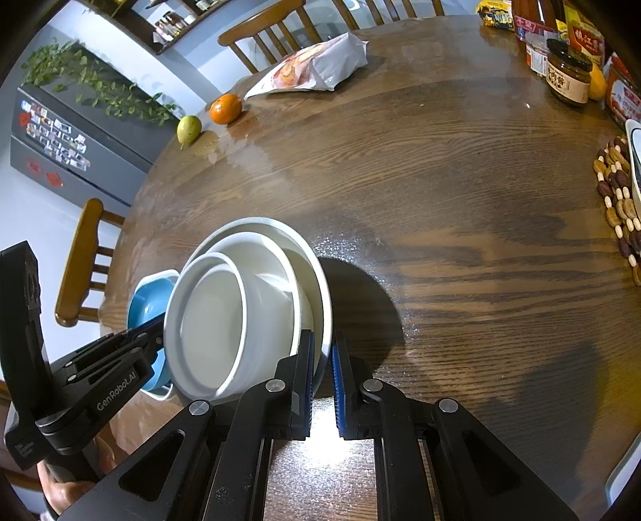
(1) Depth to the surface at (380, 313), please. [inches]
Solution: 6.2
(2) I want to know how far the surface at (400, 225) is from the surface at (272, 413). [inches]
Solution: 5.8
(3) closer one? the surface at (400, 225) / the surface at (450, 285)
Solution: surface at (450, 285)
(4) Depth difference? the surface at (508, 176) vs. the surface at (246, 325). [inches]
Solution: 1.2
(5) Which is at less depth: the surface at (180, 348) or the surface at (272, 413)?
Solution: surface at (272, 413)
(6) Measure the straight-line distance from the surface at (450, 285) to the surface at (380, 313). [inches]
Solution: 1.9
